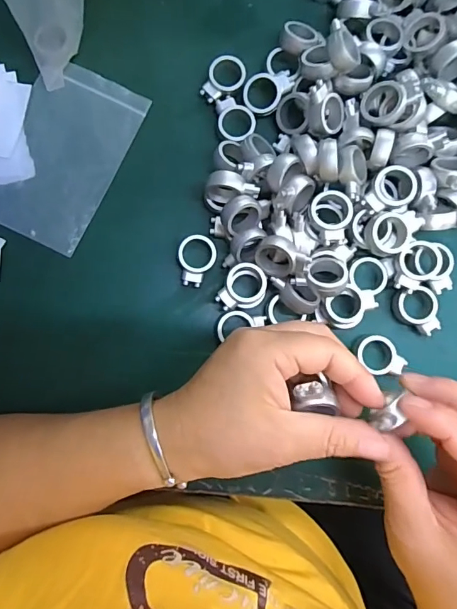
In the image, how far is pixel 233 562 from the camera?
24.2 centimetres

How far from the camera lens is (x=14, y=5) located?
0.256 meters

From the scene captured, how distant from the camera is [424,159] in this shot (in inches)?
11.46

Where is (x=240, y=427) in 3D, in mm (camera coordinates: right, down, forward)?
(5, 57, 202)

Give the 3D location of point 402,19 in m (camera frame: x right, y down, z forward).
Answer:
(0.116, -0.193, 0.293)

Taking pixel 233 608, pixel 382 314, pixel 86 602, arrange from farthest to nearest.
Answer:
pixel 382 314 > pixel 233 608 > pixel 86 602

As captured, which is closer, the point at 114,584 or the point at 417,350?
the point at 114,584

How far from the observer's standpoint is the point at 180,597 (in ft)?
0.655

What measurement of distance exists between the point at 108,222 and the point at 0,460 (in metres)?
0.159

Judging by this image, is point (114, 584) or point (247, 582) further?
point (247, 582)

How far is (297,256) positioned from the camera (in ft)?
0.863

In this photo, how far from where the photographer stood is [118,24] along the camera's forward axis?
290mm

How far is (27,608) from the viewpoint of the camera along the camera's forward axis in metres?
0.161

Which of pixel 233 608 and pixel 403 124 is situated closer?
pixel 233 608

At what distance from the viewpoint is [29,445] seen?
0.215 m

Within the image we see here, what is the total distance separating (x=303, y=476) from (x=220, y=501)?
6.7cm

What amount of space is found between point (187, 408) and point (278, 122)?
0.659ft

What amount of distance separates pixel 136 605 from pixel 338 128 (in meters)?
0.290

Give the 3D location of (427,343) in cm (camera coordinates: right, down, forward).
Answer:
(13.2, 2.5, 30.6)

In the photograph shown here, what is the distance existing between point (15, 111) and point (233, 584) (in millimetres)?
316

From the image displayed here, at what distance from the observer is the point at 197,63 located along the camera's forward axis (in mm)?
291

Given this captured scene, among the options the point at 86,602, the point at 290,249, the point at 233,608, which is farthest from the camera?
the point at 290,249

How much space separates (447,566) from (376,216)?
0.190 metres
